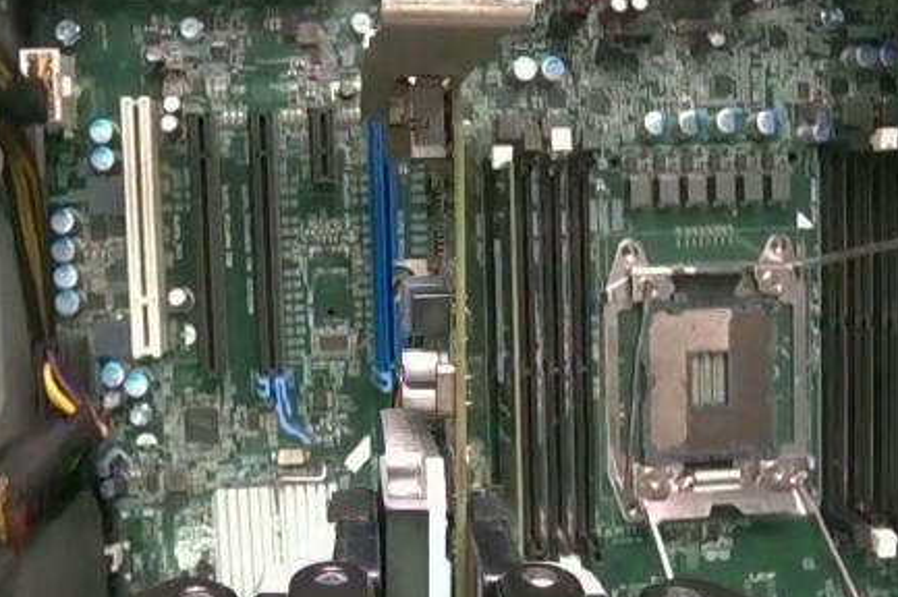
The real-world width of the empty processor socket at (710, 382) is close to eight centimetres.
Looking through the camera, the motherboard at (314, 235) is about twenty-eight centimetres away.
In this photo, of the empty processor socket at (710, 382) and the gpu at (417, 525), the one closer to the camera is the gpu.
